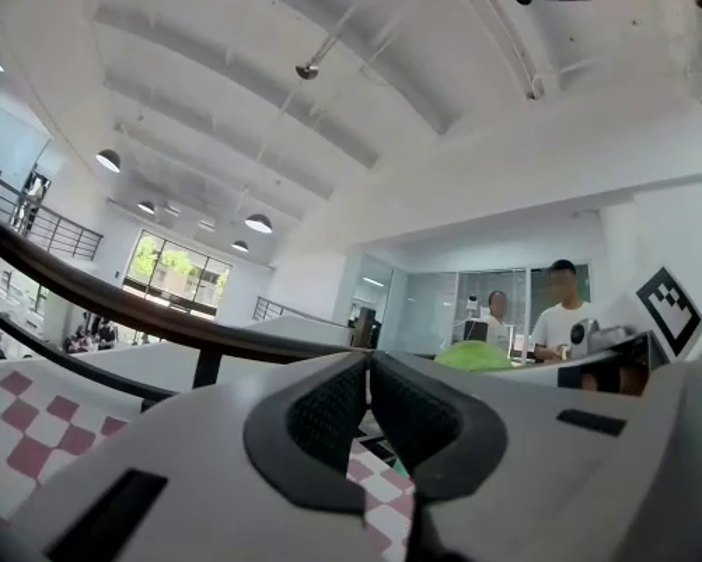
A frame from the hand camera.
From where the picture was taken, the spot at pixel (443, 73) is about 5.1 feet away.
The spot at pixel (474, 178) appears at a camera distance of 5.8 feet.
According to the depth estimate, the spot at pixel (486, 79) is 4.6 feet from the camera.
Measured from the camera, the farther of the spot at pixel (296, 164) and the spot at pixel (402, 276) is the spot at pixel (402, 276).
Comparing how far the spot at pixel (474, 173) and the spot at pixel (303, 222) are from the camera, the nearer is the spot at pixel (474, 173).
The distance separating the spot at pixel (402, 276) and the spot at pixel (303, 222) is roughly 10.0 feet.
